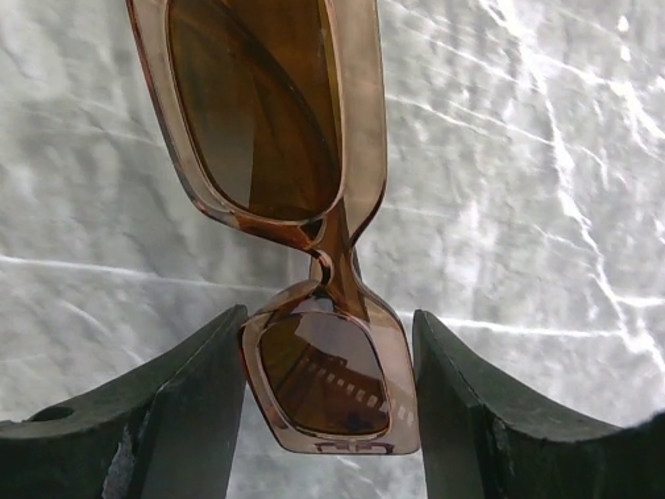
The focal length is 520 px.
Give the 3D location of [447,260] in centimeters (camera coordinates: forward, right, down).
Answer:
(19.8, 4.4, 0.4)

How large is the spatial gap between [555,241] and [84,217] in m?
0.176

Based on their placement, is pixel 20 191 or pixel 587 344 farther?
pixel 587 344

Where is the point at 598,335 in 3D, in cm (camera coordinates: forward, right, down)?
(25.6, 13.4, 4.3)

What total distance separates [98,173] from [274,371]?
0.235 feet

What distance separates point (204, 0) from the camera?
93 mm

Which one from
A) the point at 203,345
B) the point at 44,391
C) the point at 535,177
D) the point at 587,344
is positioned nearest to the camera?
the point at 203,345

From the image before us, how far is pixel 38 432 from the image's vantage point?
5.9 cm

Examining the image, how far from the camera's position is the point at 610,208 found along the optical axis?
0.709 feet

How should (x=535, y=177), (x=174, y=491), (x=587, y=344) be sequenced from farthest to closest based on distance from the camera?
(x=587, y=344)
(x=535, y=177)
(x=174, y=491)

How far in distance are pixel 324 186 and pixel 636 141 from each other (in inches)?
6.30

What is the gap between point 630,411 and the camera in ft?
0.999

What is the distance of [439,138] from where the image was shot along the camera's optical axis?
0.172 metres

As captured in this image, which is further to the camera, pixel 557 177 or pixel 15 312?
pixel 557 177

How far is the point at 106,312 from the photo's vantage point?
161 mm

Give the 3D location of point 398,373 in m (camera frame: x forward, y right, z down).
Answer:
(0.127, 0.016, 0.031)

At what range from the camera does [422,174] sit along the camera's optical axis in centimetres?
17.6

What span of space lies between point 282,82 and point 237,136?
0.014 meters

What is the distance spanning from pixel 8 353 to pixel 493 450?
151 mm

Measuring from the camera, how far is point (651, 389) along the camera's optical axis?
301 millimetres

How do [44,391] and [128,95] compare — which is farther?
[44,391]

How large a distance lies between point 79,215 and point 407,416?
10.4 cm

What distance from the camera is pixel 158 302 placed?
16.5cm
